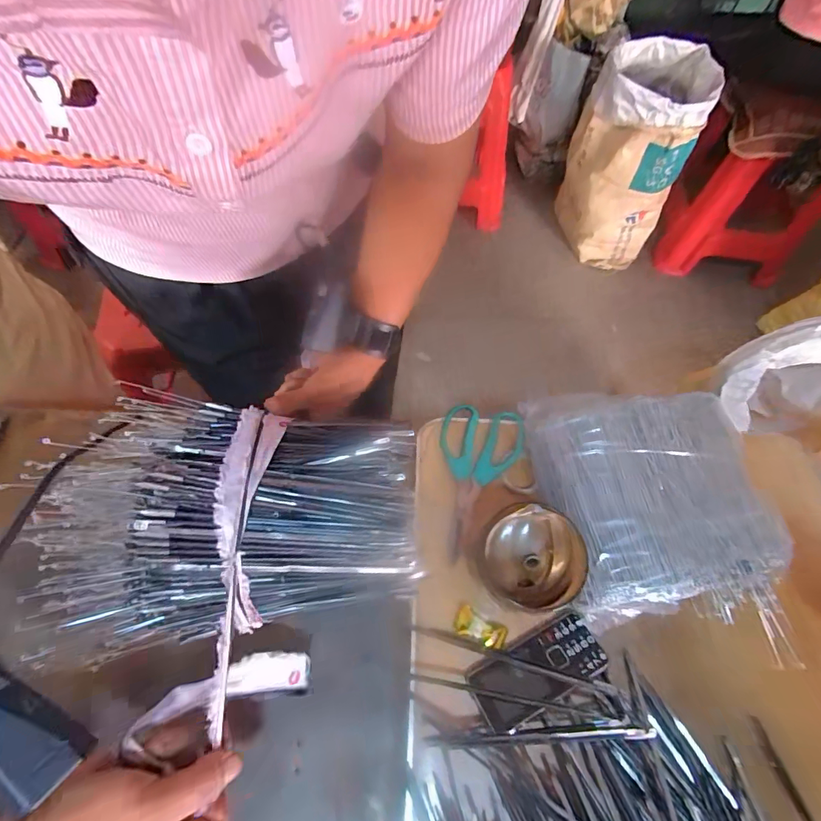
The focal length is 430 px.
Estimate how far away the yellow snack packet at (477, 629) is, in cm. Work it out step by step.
Opposite edges: (455, 615), (504, 643)
Real size ≈ 5.5 cm
Apparent size = √((504 - 455)² + (643 - 615)²) = 56 px
Depth = focal length · real size / apparent size = 430 · 5.5 / 56 = 42.2 cm
